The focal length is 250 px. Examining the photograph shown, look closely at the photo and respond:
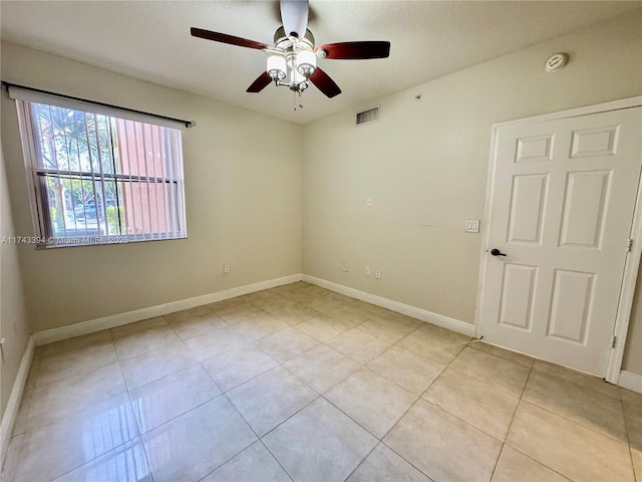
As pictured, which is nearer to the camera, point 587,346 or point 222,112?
point 587,346

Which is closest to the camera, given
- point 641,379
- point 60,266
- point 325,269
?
point 641,379

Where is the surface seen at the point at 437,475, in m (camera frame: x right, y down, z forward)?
(0.59, 1.18, 1.25)

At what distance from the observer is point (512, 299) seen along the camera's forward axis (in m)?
2.35

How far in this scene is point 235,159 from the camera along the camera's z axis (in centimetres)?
348

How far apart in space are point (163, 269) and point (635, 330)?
4.41 m

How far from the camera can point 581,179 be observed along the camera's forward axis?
1958 mm

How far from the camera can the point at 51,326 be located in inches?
94.5

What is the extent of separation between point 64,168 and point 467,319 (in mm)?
4220

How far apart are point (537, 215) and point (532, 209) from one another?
64 mm

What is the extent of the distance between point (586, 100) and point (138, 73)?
4005mm

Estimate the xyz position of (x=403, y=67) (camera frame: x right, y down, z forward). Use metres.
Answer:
(0.81, -1.69, 2.44)

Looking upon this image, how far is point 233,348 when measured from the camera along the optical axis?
2.36m

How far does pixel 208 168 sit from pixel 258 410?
9.24 ft

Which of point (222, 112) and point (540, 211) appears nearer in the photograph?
point (540, 211)

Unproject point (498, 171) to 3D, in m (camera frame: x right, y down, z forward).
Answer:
(1.66, -0.65, 2.33)

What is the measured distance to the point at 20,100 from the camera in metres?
2.11

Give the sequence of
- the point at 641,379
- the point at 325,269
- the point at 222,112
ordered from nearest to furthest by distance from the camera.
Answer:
the point at 641,379 → the point at 222,112 → the point at 325,269

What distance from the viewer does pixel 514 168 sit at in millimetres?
2250

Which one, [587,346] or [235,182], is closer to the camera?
[587,346]

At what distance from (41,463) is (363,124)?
12.9 feet

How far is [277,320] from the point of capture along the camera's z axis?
116 inches

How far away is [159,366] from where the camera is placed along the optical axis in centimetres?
209
